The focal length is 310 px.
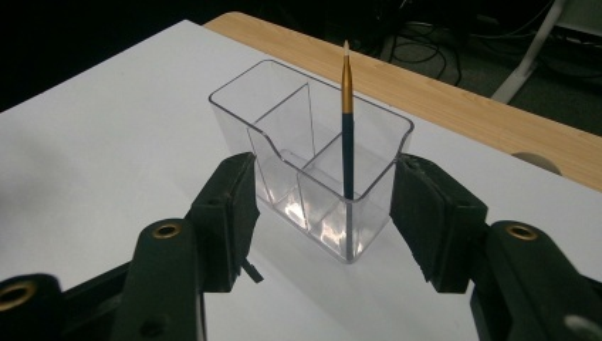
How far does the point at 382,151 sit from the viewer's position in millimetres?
211

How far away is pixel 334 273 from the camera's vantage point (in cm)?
23.1

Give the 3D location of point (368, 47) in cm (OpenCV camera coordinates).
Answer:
(36.3, -65.6, 165.0)

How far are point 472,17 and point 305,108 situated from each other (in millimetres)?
1521

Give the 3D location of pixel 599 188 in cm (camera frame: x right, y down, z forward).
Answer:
(27.0, 1.6, 27.7)

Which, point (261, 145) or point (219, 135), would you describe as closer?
point (261, 145)

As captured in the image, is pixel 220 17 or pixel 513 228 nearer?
pixel 513 228

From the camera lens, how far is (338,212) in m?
0.182

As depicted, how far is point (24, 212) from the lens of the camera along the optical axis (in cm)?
29.9

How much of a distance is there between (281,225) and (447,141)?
0.594 ft

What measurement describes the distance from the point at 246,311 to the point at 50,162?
28.9 centimetres

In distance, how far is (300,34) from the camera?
506mm

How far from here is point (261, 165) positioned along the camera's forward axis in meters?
0.222

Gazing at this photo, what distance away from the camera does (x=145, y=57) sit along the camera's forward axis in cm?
46.7

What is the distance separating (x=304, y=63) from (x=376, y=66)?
0.339 ft

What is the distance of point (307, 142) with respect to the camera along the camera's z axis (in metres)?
0.264

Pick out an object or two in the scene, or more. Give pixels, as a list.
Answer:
- clear plastic organizer (305, 176)

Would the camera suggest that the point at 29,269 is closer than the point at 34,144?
Yes
